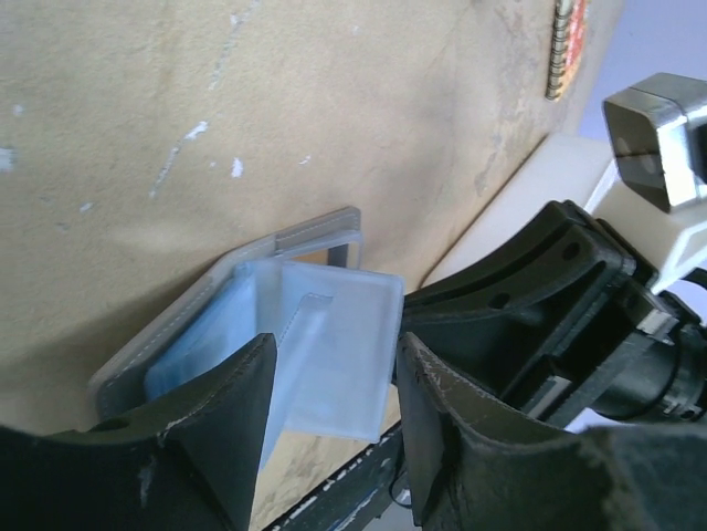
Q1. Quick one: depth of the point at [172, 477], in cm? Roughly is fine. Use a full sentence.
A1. From the viewpoint of this photo, the point at [172, 477] is 6 centimetres away.

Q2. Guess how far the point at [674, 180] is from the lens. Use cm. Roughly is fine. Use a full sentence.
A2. The point at [674, 180] sits 15 centimetres from the camera.

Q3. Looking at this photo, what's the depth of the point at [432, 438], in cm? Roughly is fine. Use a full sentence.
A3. Looking through the camera, the point at [432, 438] is about 8 centimetres away.

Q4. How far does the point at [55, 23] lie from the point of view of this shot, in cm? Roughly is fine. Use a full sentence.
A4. By my estimate, the point at [55, 23] is 10 centimetres from the camera.

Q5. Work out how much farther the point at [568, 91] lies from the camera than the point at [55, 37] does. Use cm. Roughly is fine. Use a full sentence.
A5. The distance from the camera to the point at [568, 91] minus the distance to the point at [55, 37] comes out to 42 centimetres.

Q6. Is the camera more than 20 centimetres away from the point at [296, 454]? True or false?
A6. true

